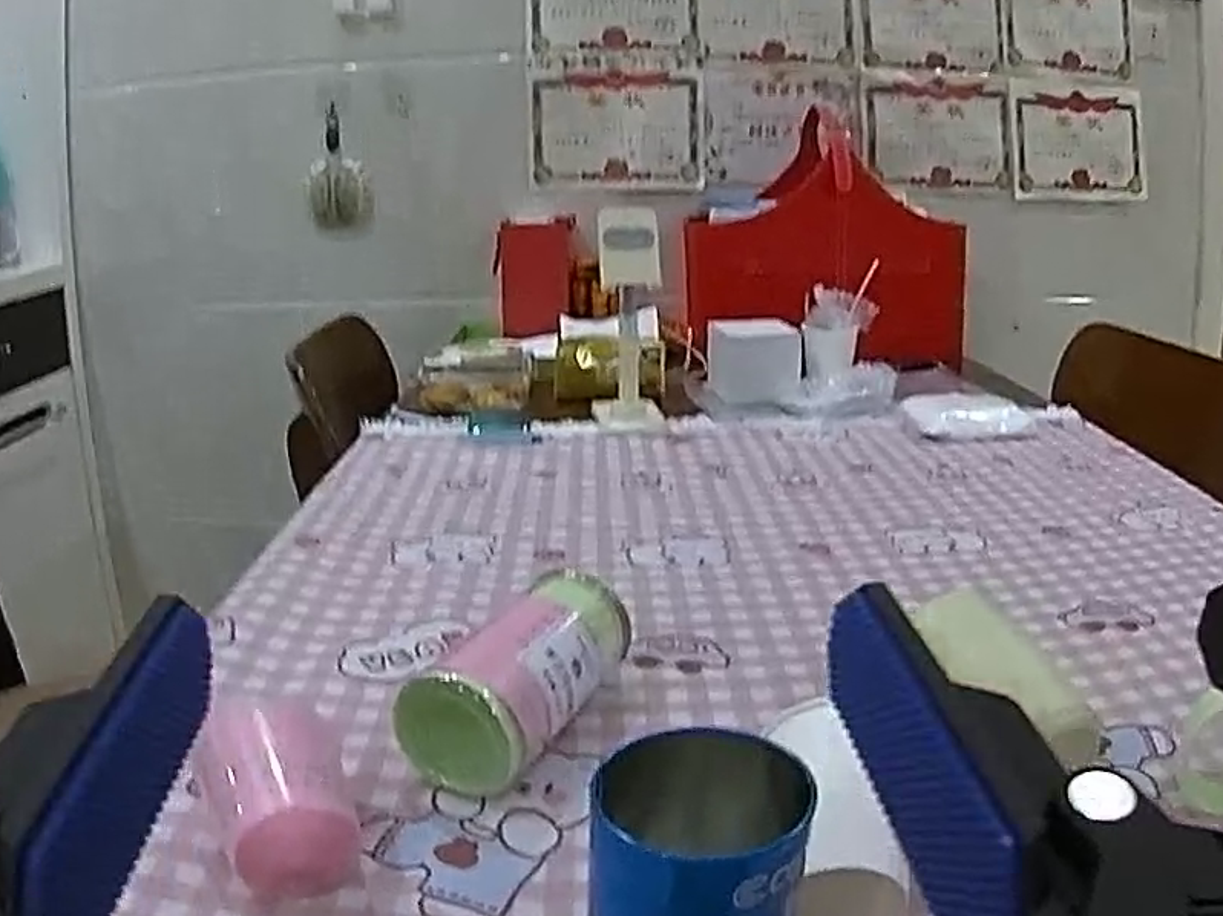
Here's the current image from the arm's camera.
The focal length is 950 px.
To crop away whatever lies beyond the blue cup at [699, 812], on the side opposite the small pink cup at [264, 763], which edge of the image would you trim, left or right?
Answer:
right
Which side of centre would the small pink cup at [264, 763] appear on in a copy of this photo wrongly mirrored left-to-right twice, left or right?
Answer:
left
